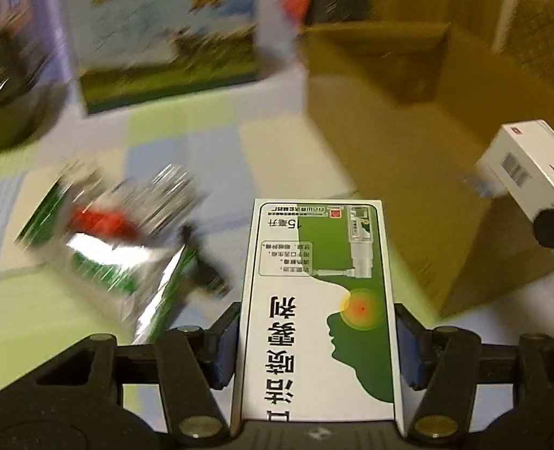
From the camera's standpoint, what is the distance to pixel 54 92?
24.12 inches

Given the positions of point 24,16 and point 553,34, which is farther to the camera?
point 553,34

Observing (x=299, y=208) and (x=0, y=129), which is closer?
(x=299, y=208)

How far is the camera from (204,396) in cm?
7.3

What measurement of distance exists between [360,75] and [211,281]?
0.222 meters

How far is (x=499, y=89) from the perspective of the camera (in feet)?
1.379

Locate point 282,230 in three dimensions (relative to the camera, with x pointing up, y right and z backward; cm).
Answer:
(-0.2, 0.2, -15.8)

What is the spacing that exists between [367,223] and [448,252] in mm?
141

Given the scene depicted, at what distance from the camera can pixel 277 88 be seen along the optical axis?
593 millimetres

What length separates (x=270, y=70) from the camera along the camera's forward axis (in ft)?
2.090

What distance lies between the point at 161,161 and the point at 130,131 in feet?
0.303

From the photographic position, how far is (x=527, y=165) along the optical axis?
0.557ft

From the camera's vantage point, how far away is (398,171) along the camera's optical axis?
0.314 meters

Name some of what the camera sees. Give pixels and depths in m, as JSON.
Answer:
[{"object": "foil packet", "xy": [111, 249], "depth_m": 0.314}, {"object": "cardboard box", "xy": [413, 97], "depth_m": 0.546}]

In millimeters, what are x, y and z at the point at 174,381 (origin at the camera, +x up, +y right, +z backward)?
(-32, -22, -78)

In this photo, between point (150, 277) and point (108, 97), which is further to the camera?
point (108, 97)

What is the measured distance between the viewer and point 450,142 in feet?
1.606

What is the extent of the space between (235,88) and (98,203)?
0.957 feet
